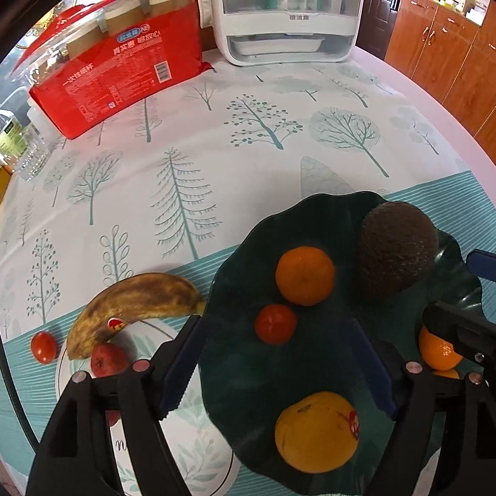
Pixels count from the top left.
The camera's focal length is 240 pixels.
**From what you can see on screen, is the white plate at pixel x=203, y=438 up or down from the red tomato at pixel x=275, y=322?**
down

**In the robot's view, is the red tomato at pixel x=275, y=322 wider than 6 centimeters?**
no

